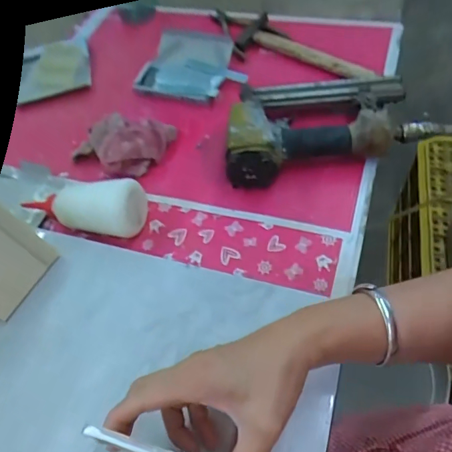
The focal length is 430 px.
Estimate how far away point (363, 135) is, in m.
0.507
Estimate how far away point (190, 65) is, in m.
0.634
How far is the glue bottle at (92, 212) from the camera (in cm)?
49.6
